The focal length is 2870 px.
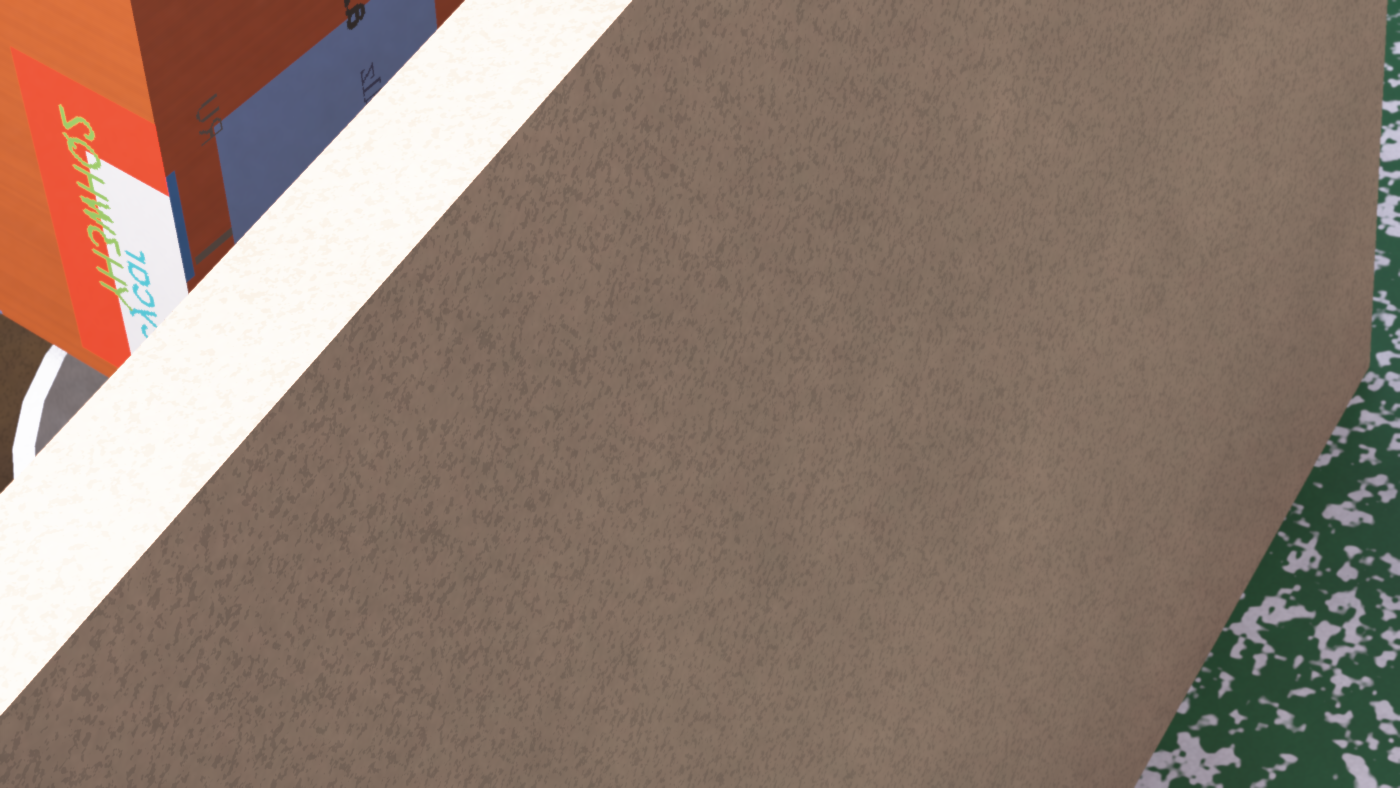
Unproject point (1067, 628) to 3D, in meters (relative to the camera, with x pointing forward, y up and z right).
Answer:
(0.396, -0.032, 0.051)

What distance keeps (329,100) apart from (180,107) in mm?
24

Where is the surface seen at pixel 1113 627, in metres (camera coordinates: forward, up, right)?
(0.415, -0.034, 0.060)

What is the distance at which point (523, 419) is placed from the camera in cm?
24.6

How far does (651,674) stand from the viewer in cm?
28.3

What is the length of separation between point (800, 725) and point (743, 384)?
0.054 m

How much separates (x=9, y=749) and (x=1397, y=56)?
1.386ft

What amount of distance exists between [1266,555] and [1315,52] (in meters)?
0.095

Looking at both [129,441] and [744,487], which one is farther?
[744,487]

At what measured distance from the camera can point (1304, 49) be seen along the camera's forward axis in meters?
0.418

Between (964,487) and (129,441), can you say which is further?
(964,487)

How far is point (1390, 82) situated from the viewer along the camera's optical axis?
560mm

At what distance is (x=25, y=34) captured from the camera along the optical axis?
278 mm

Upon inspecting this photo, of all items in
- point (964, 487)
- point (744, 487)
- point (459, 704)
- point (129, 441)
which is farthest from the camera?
point (964, 487)

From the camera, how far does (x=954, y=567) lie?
1.148ft

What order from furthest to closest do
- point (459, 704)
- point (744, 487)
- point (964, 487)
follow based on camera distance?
point (964, 487) → point (744, 487) → point (459, 704)

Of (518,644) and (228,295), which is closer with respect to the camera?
(228,295)

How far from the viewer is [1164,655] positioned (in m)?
0.443

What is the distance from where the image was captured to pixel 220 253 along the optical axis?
0.292 m

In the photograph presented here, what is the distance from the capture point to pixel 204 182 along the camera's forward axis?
0.284 meters

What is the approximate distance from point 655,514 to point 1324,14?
7.45 inches

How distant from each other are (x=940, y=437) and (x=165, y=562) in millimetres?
144

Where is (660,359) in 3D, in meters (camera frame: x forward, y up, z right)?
(0.266, 0.003, -0.004)
